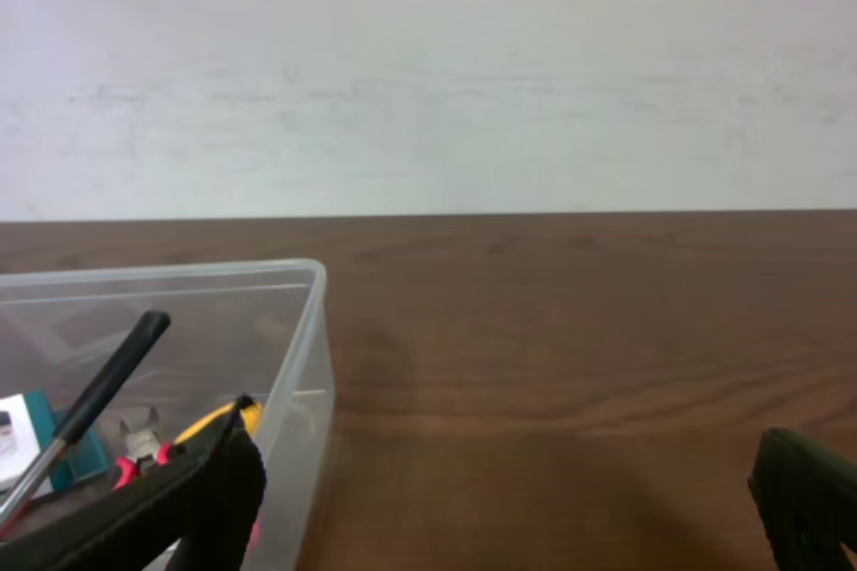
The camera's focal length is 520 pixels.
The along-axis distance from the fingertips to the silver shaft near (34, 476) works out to 12.4 centimeters.
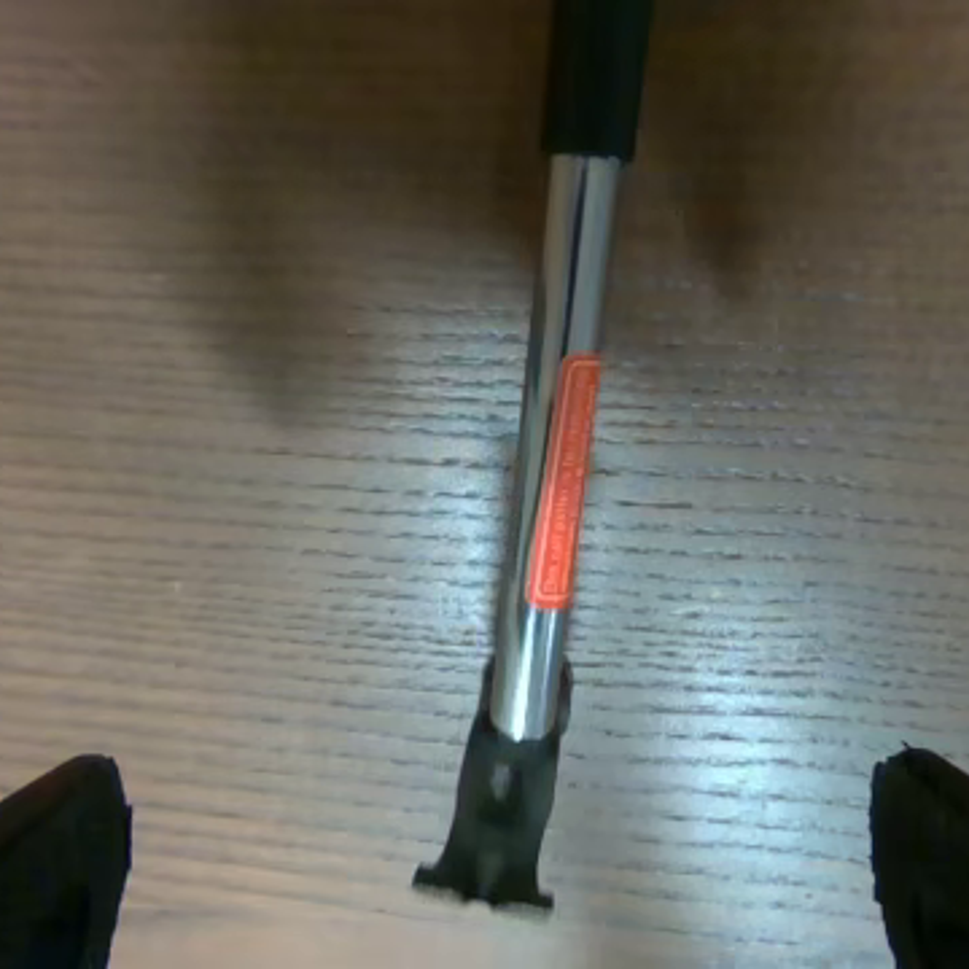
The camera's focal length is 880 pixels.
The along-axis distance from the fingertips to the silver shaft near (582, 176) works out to 4.5 centimeters.
